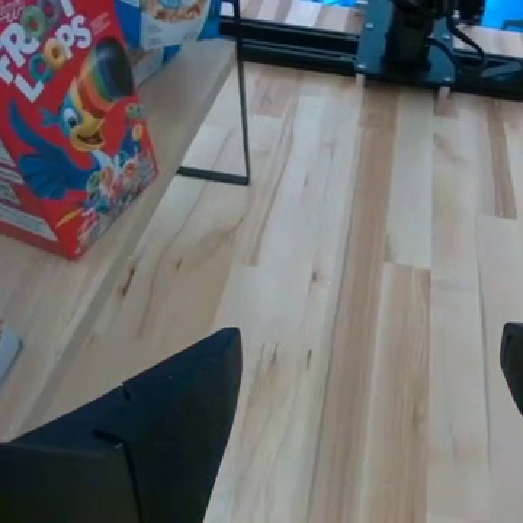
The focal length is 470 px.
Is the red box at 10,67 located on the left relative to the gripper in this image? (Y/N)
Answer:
Y
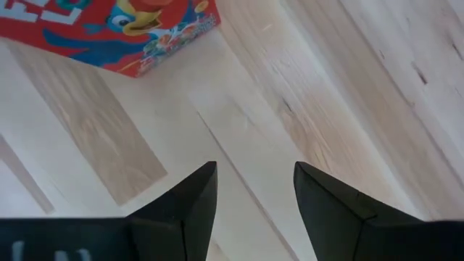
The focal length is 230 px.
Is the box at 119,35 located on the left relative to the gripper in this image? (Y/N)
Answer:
Y
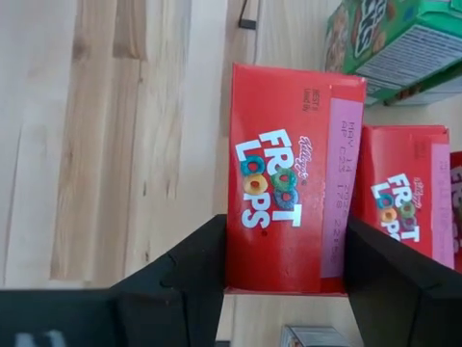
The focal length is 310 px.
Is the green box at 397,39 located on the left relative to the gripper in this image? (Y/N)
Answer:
N
